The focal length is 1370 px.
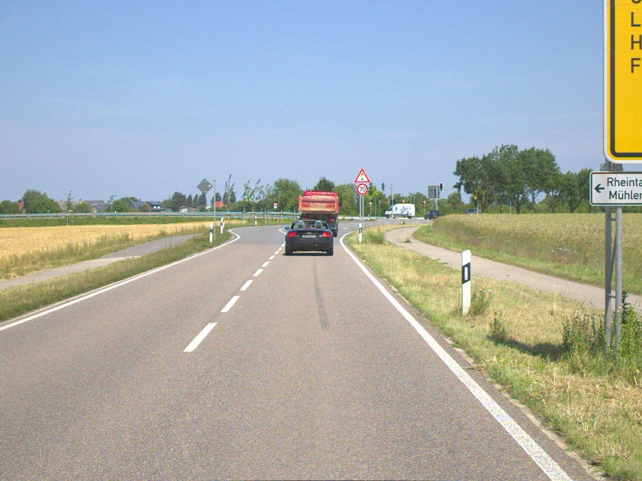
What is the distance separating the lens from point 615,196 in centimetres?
1321

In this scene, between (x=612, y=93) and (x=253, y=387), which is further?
(x=612, y=93)

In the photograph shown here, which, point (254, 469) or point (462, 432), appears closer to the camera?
point (254, 469)

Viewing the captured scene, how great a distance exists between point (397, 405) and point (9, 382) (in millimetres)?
3864

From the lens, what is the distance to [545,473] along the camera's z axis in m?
8.22

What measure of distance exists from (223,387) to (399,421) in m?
2.31

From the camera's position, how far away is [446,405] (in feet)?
36.3

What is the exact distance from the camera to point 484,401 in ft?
37.4

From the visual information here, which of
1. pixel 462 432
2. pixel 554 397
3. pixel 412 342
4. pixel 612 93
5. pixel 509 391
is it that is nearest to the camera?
pixel 462 432

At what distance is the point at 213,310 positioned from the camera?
21.8 m

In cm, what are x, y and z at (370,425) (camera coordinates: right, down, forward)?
(36, 134, 1000)

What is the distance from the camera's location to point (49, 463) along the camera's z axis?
8430mm

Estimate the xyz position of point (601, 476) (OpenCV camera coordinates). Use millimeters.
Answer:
(1674, 1403, 8211)

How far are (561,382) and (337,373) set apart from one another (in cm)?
232

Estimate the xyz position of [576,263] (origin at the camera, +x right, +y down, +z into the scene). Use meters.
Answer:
(8.03, 0.70, 43.27)

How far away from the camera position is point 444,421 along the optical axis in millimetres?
10266

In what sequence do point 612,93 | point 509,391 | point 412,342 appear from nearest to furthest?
point 509,391
point 612,93
point 412,342

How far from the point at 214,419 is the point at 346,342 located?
626 centimetres

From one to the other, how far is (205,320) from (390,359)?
5693 mm

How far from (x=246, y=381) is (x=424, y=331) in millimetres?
5841

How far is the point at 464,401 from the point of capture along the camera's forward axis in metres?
11.4

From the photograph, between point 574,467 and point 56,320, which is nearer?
point 574,467

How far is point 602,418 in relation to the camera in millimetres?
10065
